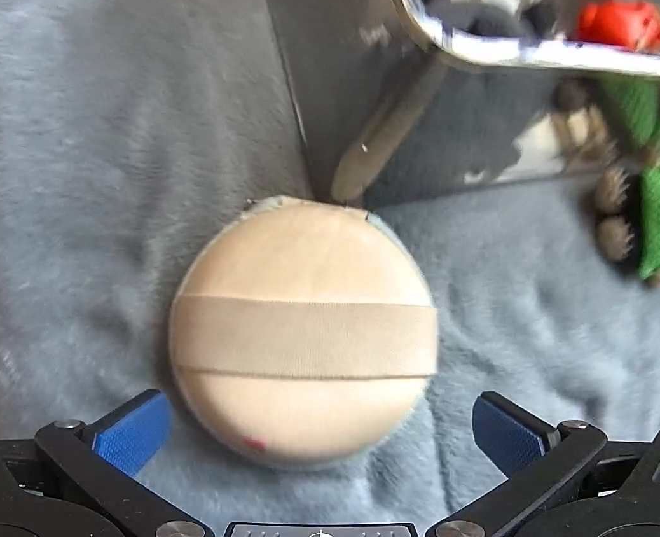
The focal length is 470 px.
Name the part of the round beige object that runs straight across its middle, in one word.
Band

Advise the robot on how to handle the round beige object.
Close the fingers gently around its opposite sides, since it looks soft and could be squashed.

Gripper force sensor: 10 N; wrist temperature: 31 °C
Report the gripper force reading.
The gripper force sensor reads 10 N.

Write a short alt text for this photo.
A robot gripper hovers over a round beige pad with a fabric band, lying on a soft grey cloth beside a shiny metal container.

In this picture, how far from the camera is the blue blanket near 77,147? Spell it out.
Twenty centimetres

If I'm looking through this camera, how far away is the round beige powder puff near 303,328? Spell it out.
Seventeen centimetres

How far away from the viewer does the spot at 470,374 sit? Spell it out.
Twenty-two centimetres

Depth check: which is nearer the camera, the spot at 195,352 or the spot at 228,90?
The spot at 195,352

